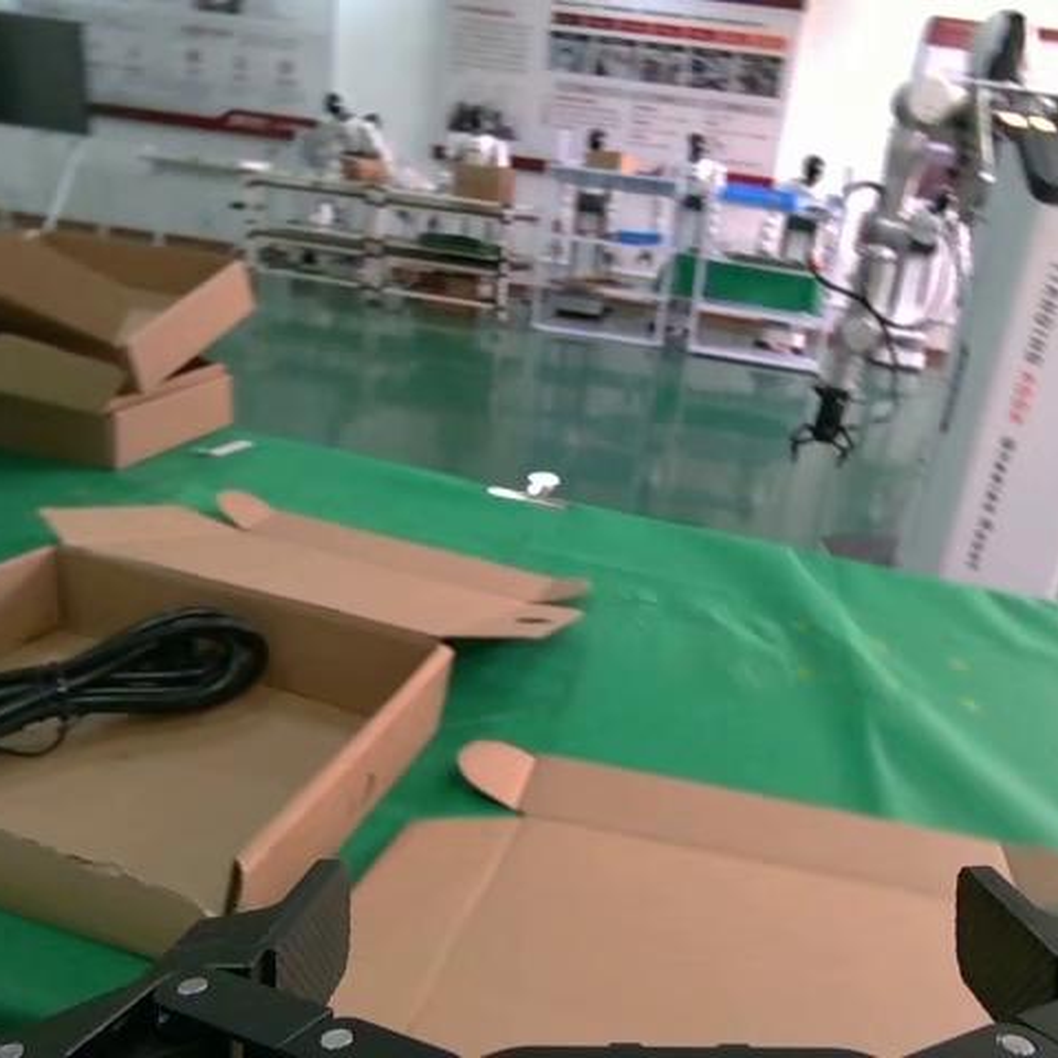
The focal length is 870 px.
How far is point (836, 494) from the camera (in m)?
3.261
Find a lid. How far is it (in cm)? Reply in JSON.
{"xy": [168, 538], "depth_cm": 54.1}
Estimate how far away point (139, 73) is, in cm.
631.1
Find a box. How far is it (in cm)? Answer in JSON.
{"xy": [153, 825], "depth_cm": 36.3}
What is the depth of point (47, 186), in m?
5.939
